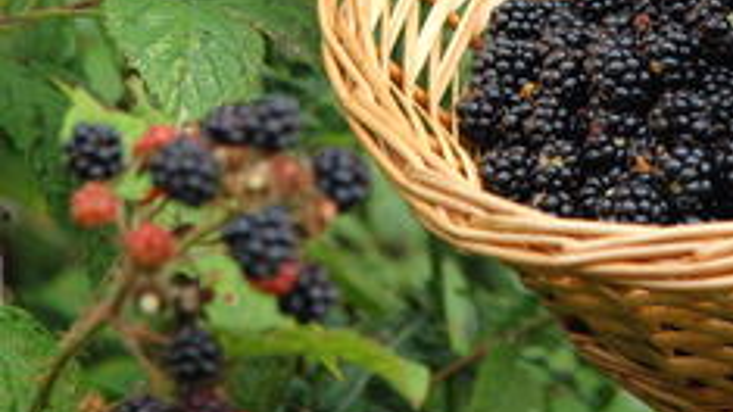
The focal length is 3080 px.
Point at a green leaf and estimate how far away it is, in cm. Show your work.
Position in the image: (335, 354)
Edge pixels: (226, 332), (428, 376)
Size in pixels = √((428 - 226)² + (376 - 332)²) = 207 px
Actual size ≈ 5.5 cm
Depth = focal length · actual size / size in pixels = 3080 · 5.5 / 207 = 81.8 cm
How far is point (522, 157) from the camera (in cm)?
92.8
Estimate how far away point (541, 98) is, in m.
0.947
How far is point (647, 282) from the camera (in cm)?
81.1
